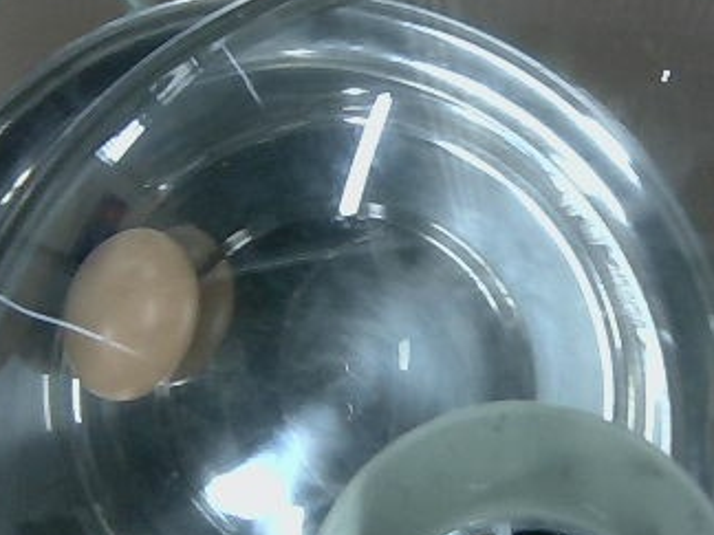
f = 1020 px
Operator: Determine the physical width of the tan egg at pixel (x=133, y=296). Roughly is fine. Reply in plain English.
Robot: Something like 0.03 m.
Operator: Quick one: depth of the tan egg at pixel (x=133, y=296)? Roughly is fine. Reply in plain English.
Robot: Roughly 0.24 m.
